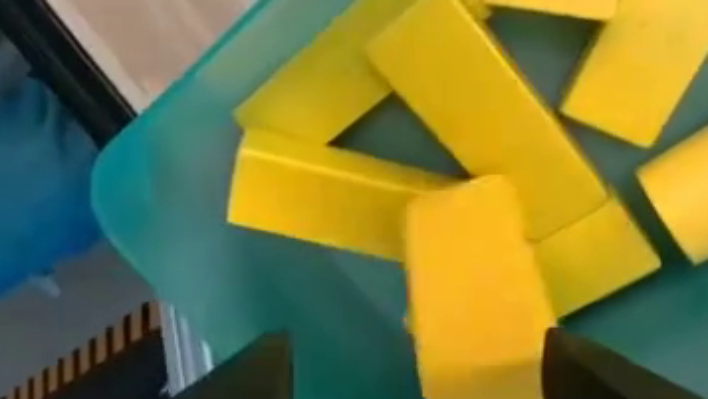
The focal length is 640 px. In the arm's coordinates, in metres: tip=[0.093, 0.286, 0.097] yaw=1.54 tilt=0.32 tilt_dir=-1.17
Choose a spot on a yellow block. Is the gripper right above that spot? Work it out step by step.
Yellow block: at (472, 318)
Where the gripper would land: (464, 233)
Error right in the picture ≈ 0.006 m
Error up in the picture ≈ -0.010 m
Picture right, in the arm's axes = (cos(yaw), sin(yaw)) = (cos(1.54), sin(1.54)) = (0.031, 1.000)
Picture up, in the arm's axes = (-sin(yaw), cos(yaw)) = (-1.000, 0.031)
Move = error right * picture right + error up * picture up = 0.006 * (0.031, 1.000) + (-0.010) * (-1.000, 0.031) = (0.010, 0.006) m
Goal = tip + move = (0.093, 0.286) + (0.010, 0.006) = (0.103, 0.292) m
Distance to move = sqrt(0.010^2 + 0.006^2) = 0.012 m
Lined up (within 0.02 m)? 0.012 < 0.02, so yes
